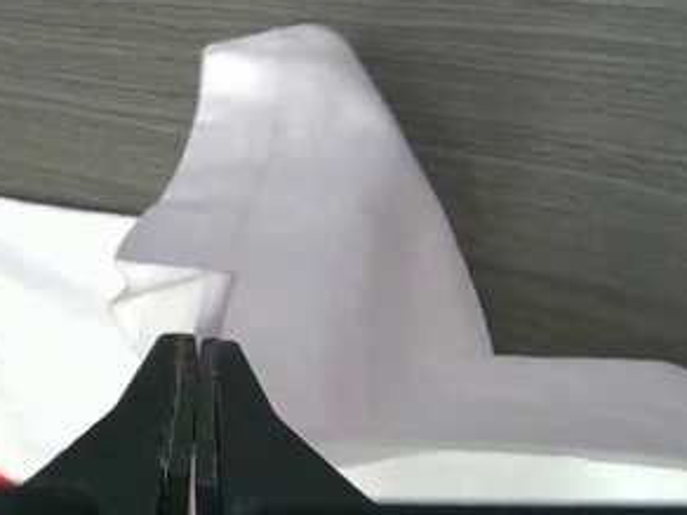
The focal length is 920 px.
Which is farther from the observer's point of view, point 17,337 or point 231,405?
point 17,337

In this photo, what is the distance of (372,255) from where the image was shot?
26.2 centimetres

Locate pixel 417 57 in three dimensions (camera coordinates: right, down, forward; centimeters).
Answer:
(2.4, -6.8, 31.9)

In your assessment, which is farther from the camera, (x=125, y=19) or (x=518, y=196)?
(x=125, y=19)

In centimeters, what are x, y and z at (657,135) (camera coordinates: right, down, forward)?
(9.4, -3.7, 29.4)

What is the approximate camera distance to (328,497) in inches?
3.25

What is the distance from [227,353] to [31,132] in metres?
0.271

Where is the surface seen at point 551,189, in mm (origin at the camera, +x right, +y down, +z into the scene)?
(65, -22, 302)

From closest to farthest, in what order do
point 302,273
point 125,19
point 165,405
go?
point 165,405 → point 302,273 → point 125,19

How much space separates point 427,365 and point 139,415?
0.172m

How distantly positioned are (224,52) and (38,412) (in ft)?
0.541

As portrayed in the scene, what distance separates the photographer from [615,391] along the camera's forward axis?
275 mm

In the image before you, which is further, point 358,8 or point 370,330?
point 358,8

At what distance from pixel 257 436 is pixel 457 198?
22.1 centimetres

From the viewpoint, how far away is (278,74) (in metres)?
0.288

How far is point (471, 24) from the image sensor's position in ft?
1.031

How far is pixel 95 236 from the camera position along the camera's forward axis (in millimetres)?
355

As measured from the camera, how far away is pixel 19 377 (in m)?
0.362

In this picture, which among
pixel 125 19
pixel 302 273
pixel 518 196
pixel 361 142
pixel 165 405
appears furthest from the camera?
pixel 125 19

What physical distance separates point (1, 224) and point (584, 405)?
24.0cm

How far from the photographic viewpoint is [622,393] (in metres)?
0.275

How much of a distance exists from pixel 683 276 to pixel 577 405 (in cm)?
5.4

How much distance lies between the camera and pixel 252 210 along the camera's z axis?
0.265m
